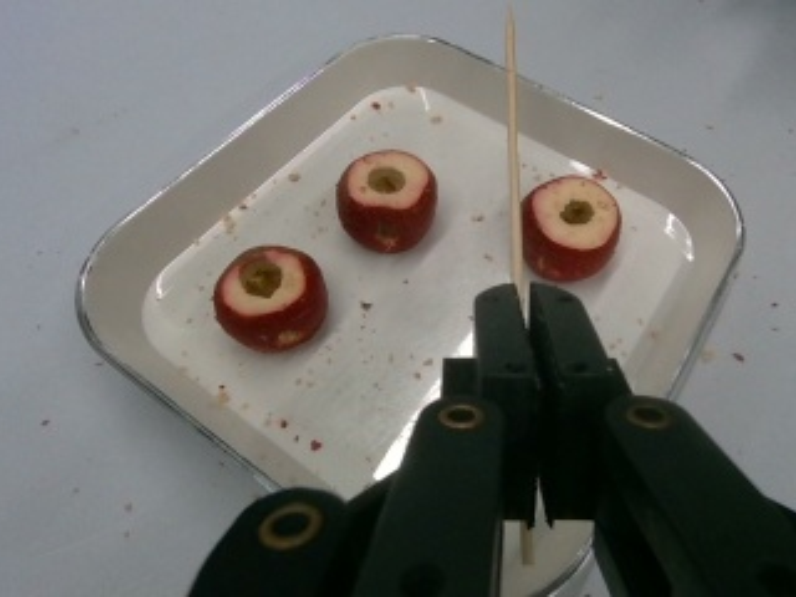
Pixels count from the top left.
[request] Would a ruler show the cored red fruit seen at column 384, row 202 as wider than 1.7 centimeters?
Options: No | Yes
[reply] Yes
[request] What distance separates the cored red fruit seen at column 384, row 202 from the white square tray seen at column 690, row 202?
Options: 10 centimeters | 16 centimeters | 6 centimeters | 27 centimeters
[reply] 10 centimeters
[request] Which is the more faraway one, the cored red fruit seen at column 384, row 202 or the white square tray seen at column 690, row 202?
Options: the white square tray | the cored red fruit
[reply] the white square tray
